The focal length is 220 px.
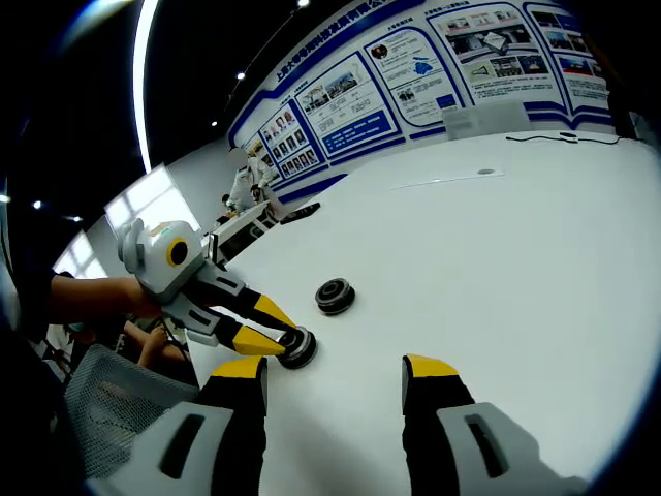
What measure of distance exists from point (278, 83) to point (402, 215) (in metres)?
3.14

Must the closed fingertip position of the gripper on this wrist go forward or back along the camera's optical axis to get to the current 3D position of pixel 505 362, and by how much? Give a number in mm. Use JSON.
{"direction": "back", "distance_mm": 25}

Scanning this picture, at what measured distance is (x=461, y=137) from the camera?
802 mm

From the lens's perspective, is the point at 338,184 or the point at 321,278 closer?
the point at 321,278

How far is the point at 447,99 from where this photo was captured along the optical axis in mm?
1431

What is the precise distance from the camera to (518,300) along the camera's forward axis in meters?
0.13

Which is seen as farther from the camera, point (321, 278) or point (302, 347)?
point (321, 278)

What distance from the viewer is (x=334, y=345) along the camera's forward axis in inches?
7.65

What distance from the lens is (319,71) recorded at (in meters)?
1.89

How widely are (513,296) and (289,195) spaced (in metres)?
3.91

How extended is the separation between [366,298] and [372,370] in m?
0.09

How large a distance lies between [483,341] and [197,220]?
172.63 inches

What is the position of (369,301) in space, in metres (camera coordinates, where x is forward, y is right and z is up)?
(0.227, 0.037, -0.049)

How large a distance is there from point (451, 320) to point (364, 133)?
2550mm

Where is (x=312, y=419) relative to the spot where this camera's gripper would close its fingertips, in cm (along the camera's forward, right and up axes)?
(0.8, -2.1, -6.4)

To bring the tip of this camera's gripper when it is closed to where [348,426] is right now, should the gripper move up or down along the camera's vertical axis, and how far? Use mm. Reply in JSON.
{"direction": "down", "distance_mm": 58}

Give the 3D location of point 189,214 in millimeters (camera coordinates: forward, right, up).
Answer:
(3384, -2710, 766)

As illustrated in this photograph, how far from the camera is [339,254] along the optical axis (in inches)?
13.90

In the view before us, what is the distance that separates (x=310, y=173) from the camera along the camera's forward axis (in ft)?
10.30

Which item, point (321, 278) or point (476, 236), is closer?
point (476, 236)

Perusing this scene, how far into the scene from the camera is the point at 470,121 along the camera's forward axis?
2.367 ft

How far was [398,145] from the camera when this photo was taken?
210.0 centimetres

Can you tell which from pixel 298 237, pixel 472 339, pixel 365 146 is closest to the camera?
pixel 472 339

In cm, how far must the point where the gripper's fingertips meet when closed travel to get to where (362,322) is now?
8.2

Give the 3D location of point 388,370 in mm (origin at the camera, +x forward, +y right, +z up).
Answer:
(147, 41, -88)

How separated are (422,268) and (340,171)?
283.6 cm

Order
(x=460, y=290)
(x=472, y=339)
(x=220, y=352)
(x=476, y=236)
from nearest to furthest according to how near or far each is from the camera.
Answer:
1. (x=472, y=339)
2. (x=460, y=290)
3. (x=476, y=236)
4. (x=220, y=352)
